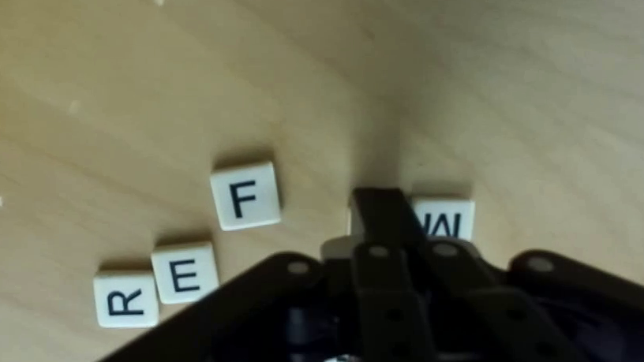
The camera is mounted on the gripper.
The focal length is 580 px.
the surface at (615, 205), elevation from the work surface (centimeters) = 0.0
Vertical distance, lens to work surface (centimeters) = 16.3
